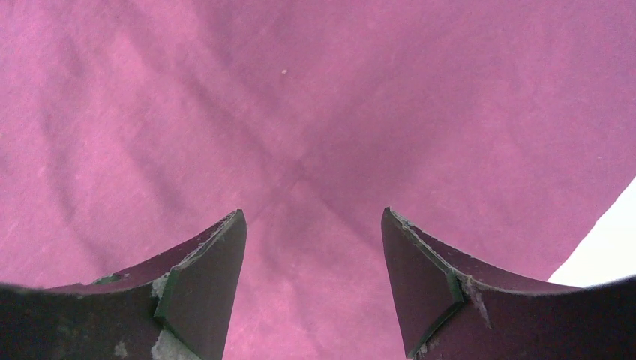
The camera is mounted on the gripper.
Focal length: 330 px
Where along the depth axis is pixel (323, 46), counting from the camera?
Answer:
About 17.9 cm
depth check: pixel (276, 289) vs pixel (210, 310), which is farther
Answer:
Pixel (276, 289)
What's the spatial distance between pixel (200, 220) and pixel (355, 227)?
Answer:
About 9.6 cm
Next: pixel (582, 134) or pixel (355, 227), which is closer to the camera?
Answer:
Pixel (355, 227)
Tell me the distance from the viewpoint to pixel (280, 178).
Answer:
About 19.0 cm
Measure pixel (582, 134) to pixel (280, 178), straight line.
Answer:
About 23.5 cm
